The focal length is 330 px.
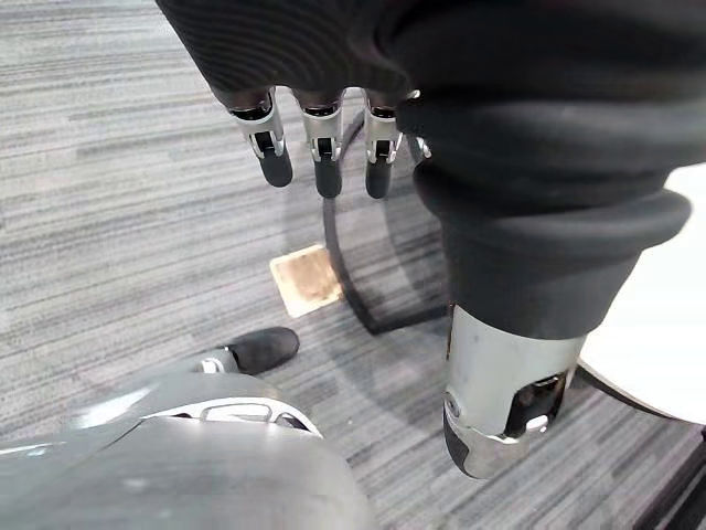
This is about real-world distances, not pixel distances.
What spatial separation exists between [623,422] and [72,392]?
898mm

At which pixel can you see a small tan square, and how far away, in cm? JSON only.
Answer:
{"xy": [305, 279], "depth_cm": 54.0}

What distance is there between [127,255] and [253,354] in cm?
23.6

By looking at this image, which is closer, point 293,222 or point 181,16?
point 181,16

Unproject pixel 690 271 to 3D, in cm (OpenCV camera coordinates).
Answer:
(25.0, -0.4, 25.4)

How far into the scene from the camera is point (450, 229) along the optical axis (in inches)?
2.58

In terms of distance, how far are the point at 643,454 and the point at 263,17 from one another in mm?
867

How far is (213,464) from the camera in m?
0.133

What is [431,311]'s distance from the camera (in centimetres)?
57.4

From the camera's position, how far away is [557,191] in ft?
0.165

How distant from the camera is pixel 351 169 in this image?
614 mm

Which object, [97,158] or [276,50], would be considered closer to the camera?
[276,50]

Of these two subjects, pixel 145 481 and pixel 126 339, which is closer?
pixel 145 481

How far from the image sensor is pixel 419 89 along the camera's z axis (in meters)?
0.061

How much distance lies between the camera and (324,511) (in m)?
0.125

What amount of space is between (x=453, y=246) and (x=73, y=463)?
0.168 meters

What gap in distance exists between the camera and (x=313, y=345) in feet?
1.693

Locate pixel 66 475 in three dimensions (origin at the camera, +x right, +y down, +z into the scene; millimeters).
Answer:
(-110, 74, 122)
